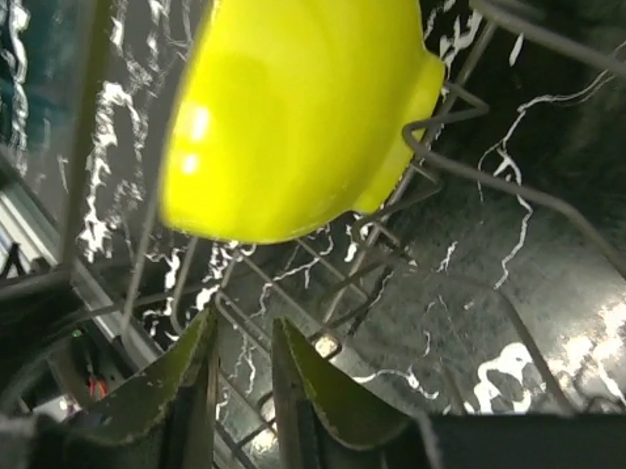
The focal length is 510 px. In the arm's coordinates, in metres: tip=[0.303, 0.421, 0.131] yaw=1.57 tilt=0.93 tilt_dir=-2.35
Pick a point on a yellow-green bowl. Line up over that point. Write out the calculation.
Yellow-green bowl: pixel (311, 68)
Spot straight below the gripper: (418, 250)
Error right in the picture ≈ 0.022 m, ignoring height (the point only appears left of the landing spot because of the viewpoint)
Error up in the picture ≈ 0.069 m
Picture right, in the arm's axes = (cos(yaw), sin(yaw)) = (cos(1.57), sin(1.57)) = (0.001, 1.000)
Picture up, in the arm's axes = (-sin(yaw), cos(yaw)) = (-1.000, 0.001)
Move = error right × picture right + error up × picture up = 0.022 × (0.001, 1.000) + 0.069 × (-1.000, 0.001) = (-0.069, 0.022) m
New position = tip + move = (0.303, 0.421) + (-0.069, 0.022) = (0.234, 0.443) m
Length of the move = √((-0.069)² + 0.022²) = 0.072 m
Lined up already (within 0.02 m)? 0.072 ≥ 0.02, so no
